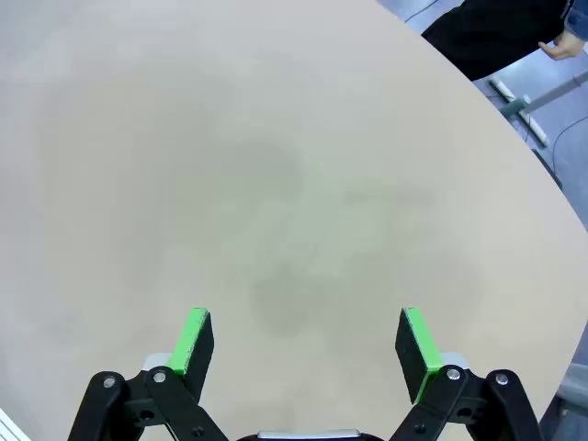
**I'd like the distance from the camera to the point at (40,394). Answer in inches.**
The point at (40,394) sits about 8.3 in away.

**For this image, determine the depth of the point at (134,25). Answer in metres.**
That's 0.263 m.

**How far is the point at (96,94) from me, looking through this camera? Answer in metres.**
Roughly 0.250 m from the viewpoint.

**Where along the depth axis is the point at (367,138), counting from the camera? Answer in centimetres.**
It's roughly 29.1 cm from the lens.

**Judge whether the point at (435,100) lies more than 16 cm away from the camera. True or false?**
True

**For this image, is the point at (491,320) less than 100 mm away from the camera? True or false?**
False

